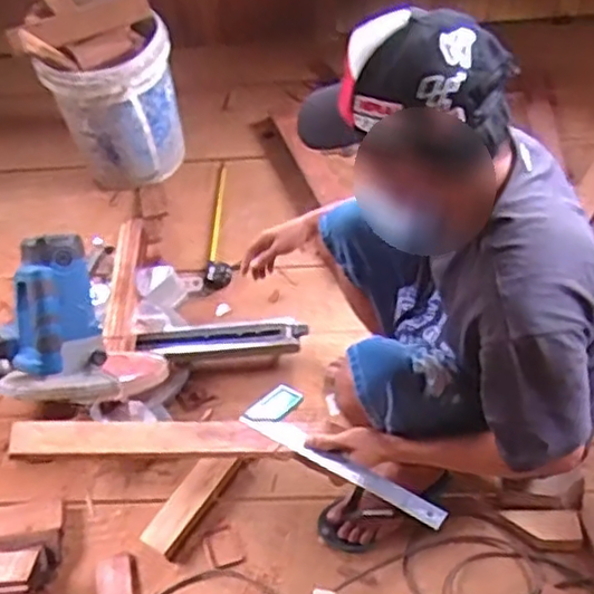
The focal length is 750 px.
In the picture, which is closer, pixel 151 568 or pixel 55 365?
pixel 55 365

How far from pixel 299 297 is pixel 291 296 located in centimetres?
1.8

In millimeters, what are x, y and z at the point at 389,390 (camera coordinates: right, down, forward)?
(124, 126, 1016)

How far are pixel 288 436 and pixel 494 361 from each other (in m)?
0.288

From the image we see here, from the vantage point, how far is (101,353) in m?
1.166

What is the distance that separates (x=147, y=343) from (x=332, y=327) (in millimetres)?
396

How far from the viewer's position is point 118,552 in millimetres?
1346

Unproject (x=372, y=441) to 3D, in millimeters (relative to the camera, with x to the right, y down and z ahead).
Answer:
(103, 198, 1024)

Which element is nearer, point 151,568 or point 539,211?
point 539,211

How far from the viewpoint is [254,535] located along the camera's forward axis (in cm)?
135.7

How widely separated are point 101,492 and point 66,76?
0.841m

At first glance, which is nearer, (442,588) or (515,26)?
(442,588)

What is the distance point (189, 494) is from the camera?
4.509ft

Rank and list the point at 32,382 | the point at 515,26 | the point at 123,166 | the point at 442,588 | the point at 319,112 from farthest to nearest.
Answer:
the point at 515,26 > the point at 123,166 > the point at 442,588 > the point at 32,382 > the point at 319,112

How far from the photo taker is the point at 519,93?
1.928 m

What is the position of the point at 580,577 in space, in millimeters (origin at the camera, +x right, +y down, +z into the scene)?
(482, 479, 1266)

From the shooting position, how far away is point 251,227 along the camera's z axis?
5.866 feet

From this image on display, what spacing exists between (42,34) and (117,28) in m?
0.152

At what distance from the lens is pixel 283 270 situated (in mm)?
1713

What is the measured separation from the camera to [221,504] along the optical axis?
139.2 cm

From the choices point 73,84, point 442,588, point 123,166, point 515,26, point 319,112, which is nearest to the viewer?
point 319,112

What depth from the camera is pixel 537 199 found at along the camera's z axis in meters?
0.965

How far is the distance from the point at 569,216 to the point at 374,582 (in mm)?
711
